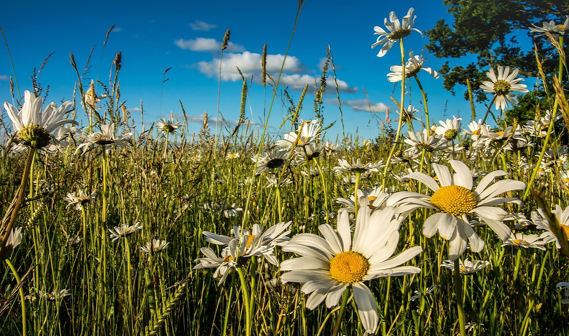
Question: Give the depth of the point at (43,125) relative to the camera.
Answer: The point at (43,125) sits 0.161 m from the camera.

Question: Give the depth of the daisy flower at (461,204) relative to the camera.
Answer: The daisy flower at (461,204) sits 0.146 m from the camera.

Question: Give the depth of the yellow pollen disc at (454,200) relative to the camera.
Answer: The yellow pollen disc at (454,200) sits 0.148 m from the camera.

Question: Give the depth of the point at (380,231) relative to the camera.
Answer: The point at (380,231) sits 0.135 m from the camera.

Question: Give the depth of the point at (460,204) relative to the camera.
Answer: The point at (460,204) sits 0.146 m from the camera.

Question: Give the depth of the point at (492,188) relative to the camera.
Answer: The point at (492,188) sits 0.152 m from the camera.

